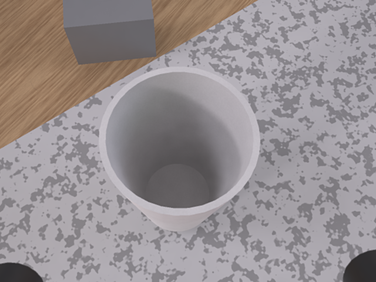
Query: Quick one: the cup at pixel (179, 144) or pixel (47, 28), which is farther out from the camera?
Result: Pixel (47, 28)
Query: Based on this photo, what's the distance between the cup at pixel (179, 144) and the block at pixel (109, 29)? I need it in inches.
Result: Approximately 4.0 inches
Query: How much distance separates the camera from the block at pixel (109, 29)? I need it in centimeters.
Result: Approximately 28.0 centimeters
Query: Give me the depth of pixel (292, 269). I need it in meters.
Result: Approximately 0.259 meters
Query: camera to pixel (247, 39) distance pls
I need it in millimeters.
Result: Approximately 328 millimeters
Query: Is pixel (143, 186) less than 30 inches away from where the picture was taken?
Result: Yes
